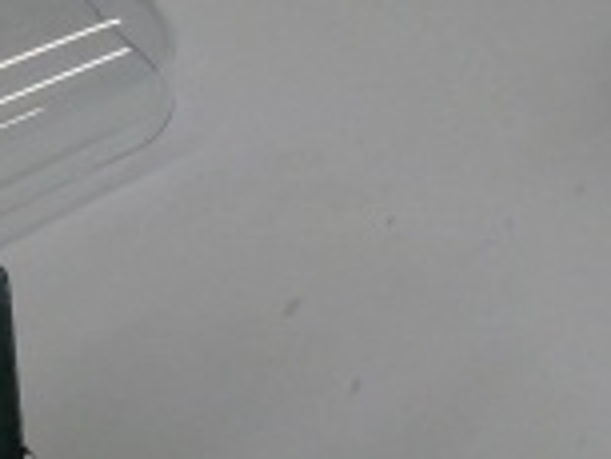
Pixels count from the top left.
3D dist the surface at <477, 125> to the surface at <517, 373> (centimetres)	8
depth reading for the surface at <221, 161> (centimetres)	25
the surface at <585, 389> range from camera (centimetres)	23
